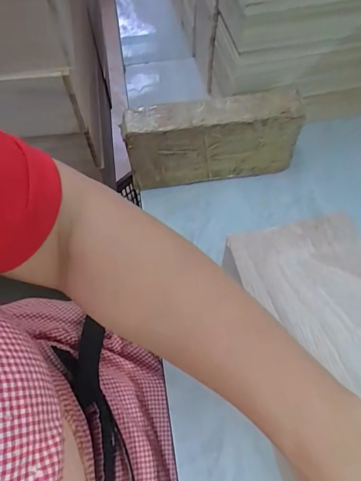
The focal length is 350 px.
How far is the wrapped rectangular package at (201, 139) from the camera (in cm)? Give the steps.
Edge pixels: (124, 143), (304, 119)
Actual size: about 23.0 cm
Size in pixels = sqrt((304 - 124)^2 + (143 - 119)^2) = 182 px
Distance from the camera = focal length * actual size / size in pixels = 350 * 23.0 / 182 = 44.2 cm
